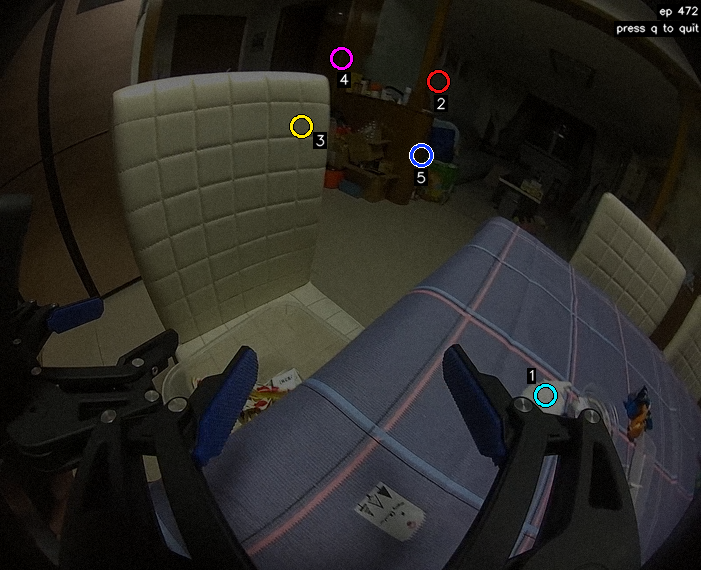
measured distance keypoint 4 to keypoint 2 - 2.02 meters
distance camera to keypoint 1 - 0.17 meters
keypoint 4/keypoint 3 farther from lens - keypoint 4
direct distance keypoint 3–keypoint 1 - 0.52 meters
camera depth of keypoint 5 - 2.07 meters
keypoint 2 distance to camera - 3.00 meters
